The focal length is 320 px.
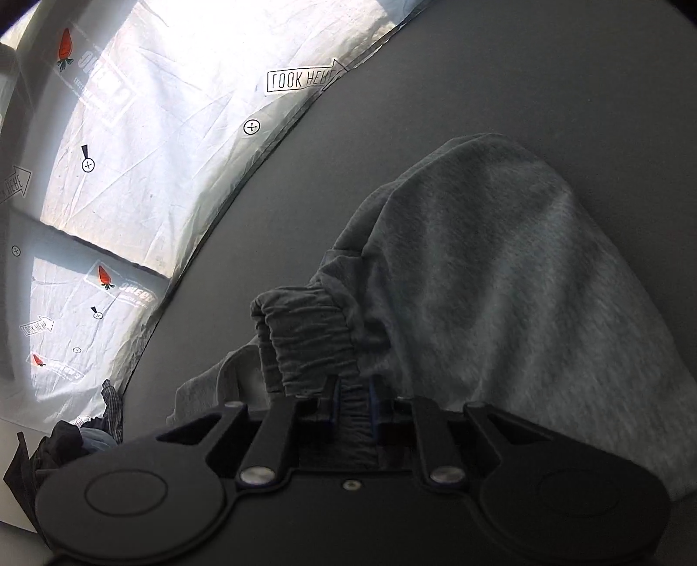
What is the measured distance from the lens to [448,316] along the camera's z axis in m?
0.133

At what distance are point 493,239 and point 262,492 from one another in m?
0.123

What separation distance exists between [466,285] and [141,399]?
2.506 feet

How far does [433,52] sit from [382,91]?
7.9 cm

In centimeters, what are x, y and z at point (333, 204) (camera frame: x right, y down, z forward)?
(-2.2, -9.4, 29.9)

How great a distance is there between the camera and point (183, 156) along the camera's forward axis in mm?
453

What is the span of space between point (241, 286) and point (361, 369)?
0.910 ft

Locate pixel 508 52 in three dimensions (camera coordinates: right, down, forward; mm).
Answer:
(137, -226, 202)

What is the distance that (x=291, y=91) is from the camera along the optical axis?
1.465 ft

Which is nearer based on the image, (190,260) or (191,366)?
(191,366)

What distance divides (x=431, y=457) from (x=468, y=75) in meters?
0.306

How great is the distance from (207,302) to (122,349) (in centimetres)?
57.0

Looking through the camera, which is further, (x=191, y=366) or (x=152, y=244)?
(x=152, y=244)

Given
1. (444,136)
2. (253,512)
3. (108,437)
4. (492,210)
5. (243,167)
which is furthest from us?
(108,437)

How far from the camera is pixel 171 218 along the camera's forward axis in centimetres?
52.6

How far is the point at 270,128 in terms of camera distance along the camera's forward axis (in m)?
0.476

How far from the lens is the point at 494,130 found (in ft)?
0.622

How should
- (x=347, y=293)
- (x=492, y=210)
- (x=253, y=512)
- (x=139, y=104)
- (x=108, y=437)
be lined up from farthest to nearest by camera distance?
(x=108, y=437)
(x=139, y=104)
(x=347, y=293)
(x=492, y=210)
(x=253, y=512)

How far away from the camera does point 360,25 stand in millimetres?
363

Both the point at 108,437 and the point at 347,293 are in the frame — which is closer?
the point at 347,293

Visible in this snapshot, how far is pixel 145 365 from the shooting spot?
66.1 centimetres

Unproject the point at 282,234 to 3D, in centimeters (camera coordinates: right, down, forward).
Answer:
(-8.4, -7.8, 35.1)

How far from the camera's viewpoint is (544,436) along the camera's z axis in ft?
0.216
